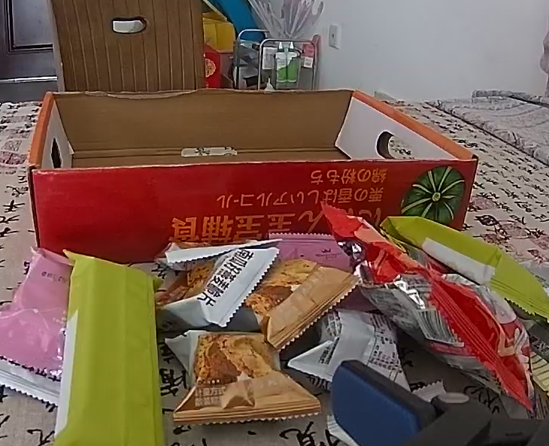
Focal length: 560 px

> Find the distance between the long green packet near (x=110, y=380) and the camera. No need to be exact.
0.21 m
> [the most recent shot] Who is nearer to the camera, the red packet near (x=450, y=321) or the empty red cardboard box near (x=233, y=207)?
the red packet
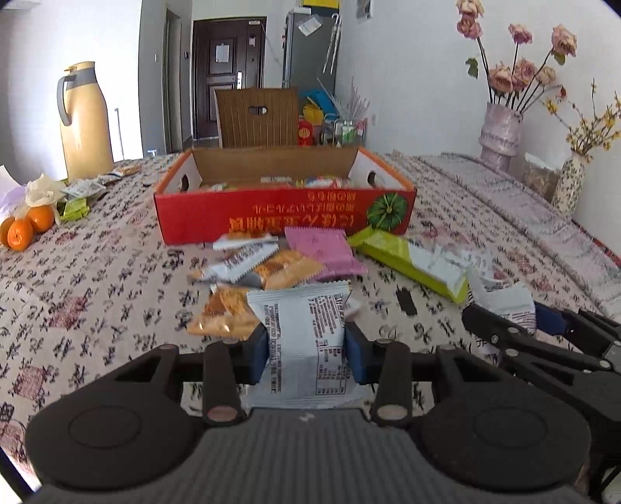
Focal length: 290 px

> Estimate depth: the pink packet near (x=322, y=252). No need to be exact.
0.31 m
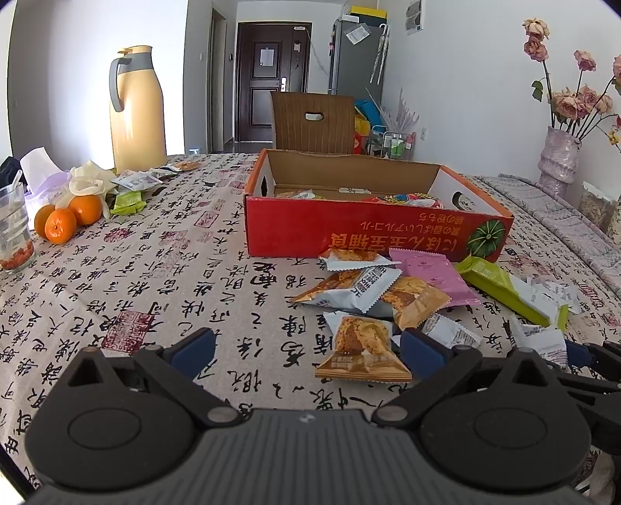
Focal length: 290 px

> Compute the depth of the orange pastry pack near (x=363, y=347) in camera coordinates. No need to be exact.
0.18 m
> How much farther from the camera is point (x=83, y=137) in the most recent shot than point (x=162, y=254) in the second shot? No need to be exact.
1.95 m
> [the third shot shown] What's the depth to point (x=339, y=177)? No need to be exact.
0.50 m
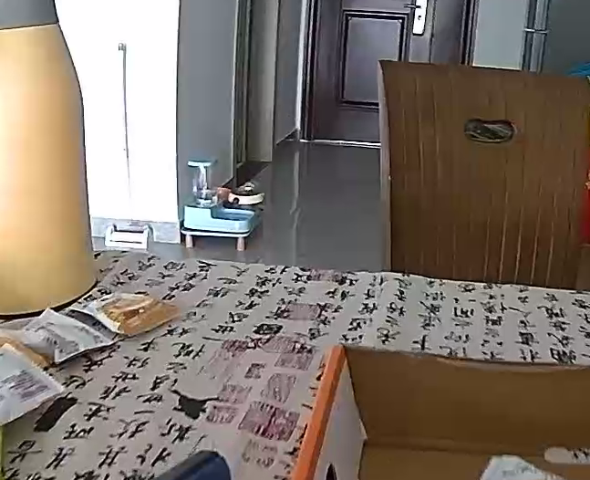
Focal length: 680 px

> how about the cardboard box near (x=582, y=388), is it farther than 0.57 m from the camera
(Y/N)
N
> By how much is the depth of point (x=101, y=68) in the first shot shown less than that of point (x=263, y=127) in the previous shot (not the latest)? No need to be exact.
3.16 m
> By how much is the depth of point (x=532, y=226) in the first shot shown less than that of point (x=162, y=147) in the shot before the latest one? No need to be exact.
0.10 m
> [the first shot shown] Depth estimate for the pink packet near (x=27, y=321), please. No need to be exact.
0.24 m
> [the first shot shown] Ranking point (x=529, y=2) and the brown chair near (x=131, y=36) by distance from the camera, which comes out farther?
the brown chair near (x=131, y=36)
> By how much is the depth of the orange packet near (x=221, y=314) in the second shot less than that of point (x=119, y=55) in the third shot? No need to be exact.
0.21 m
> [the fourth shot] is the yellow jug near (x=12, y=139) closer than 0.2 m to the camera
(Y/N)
N
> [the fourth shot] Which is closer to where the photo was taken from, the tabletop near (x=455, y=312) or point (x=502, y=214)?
the tabletop near (x=455, y=312)
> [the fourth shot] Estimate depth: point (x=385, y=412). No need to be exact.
0.40 m
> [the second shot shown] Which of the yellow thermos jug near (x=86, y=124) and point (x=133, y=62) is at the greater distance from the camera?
point (x=133, y=62)
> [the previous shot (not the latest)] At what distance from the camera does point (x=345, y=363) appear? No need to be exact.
0.17 m
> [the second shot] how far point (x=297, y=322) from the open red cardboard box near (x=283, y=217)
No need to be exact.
0.22 m
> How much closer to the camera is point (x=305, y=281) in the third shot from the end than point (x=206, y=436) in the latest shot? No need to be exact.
0.17 m
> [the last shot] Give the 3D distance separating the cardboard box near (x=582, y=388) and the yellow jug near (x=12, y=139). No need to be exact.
0.48 m
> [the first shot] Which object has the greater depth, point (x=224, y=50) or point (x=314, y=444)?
point (x=224, y=50)
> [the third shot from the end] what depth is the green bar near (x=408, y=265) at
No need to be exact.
0.30 m
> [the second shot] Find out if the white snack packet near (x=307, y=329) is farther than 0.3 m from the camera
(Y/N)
N
